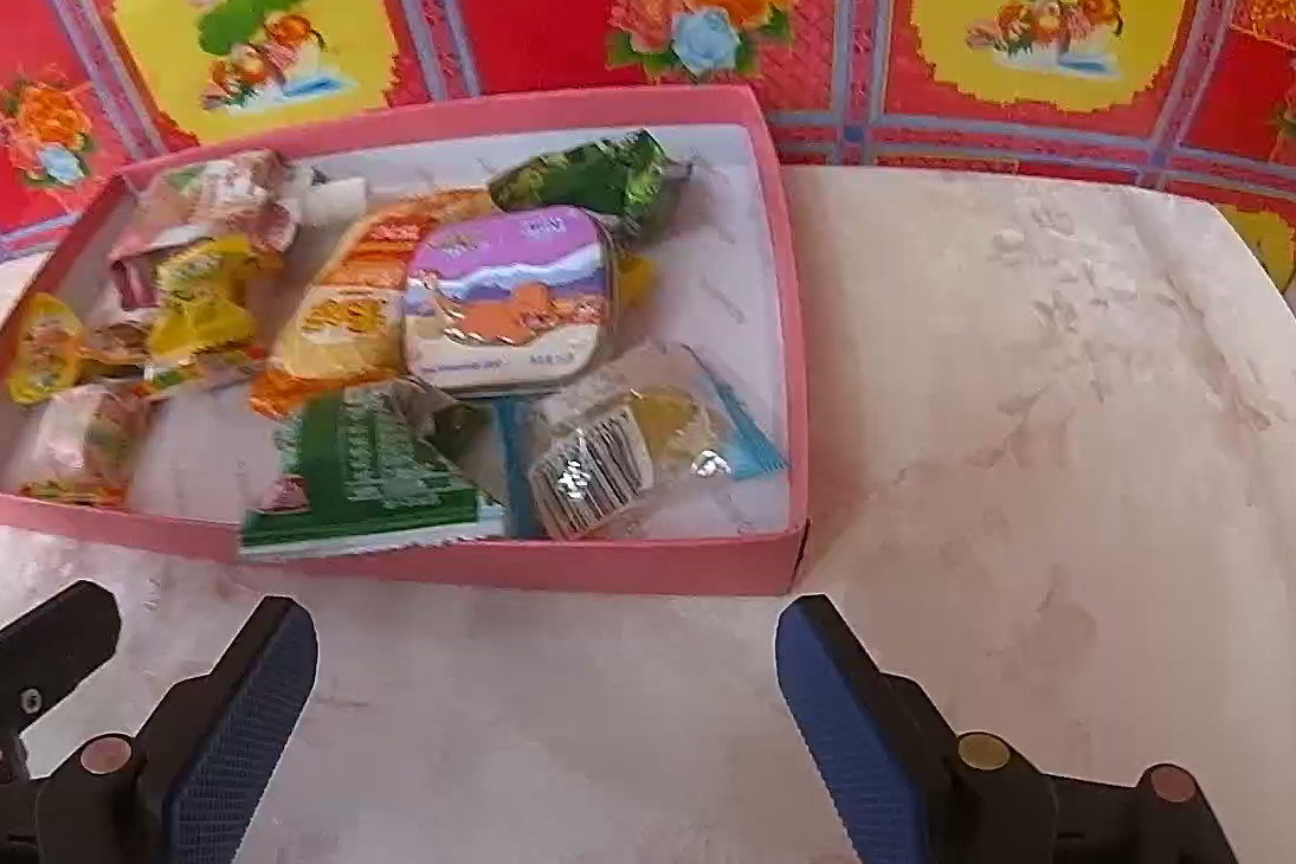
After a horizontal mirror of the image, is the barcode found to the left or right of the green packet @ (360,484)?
left
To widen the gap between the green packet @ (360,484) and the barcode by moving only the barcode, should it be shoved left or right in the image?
right
